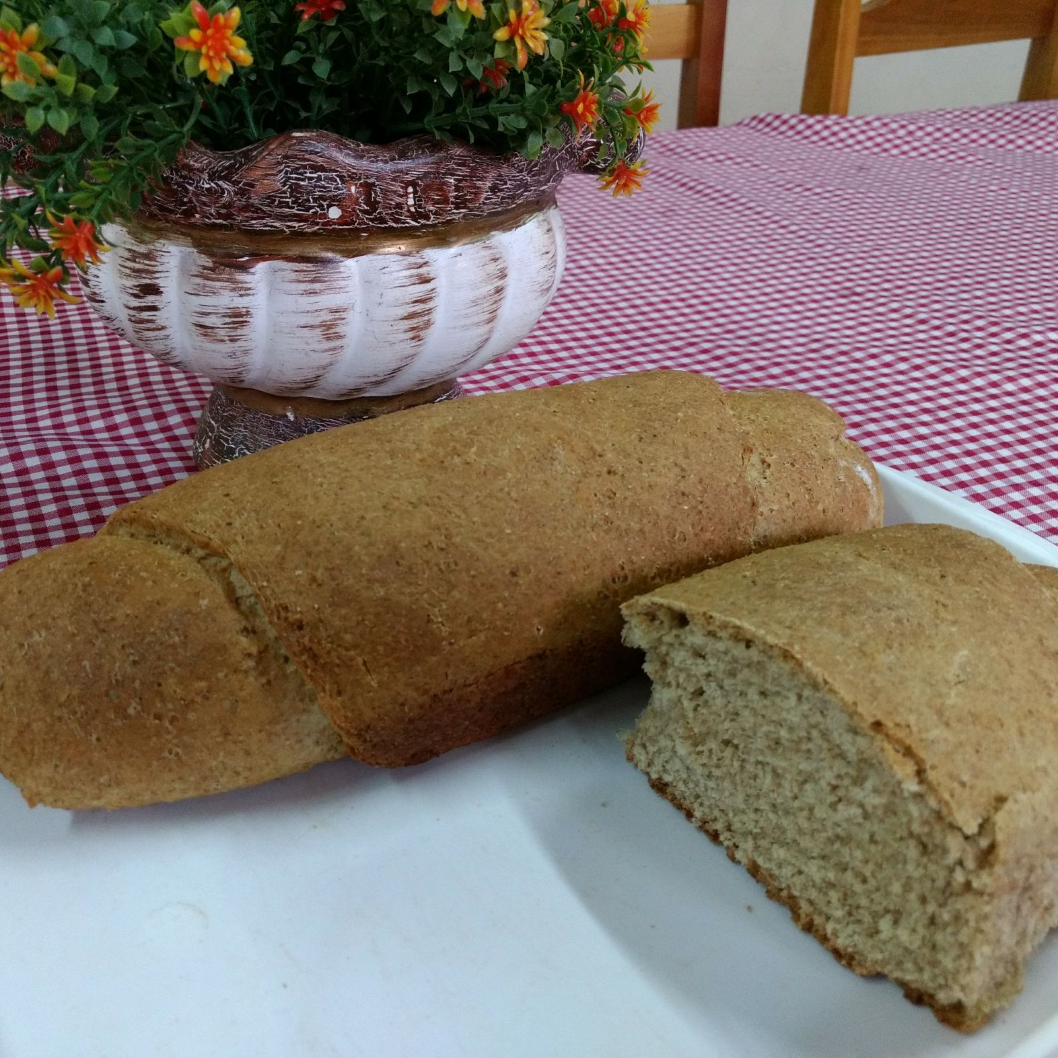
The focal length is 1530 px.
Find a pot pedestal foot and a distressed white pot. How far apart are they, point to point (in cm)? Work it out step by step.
Pot pedestal foot: pixel (289, 417), depth: about 62.5 cm
Distressed white pot: pixel (333, 276), depth: about 55.1 cm
Difference across the image: about 5.3 cm
Depth difference = 62.5 - 55.1 = 7.4 cm
Straight-line distance = sqrt(difference across the image^2 + depth difference^2) = sqrt(5.3^2 + 7.4^2) = 9.1 cm
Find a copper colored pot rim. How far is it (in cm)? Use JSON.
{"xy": [357, 184], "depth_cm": 53.3}
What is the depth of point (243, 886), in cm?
48.7
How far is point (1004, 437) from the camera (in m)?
0.748
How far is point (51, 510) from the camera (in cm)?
64.6
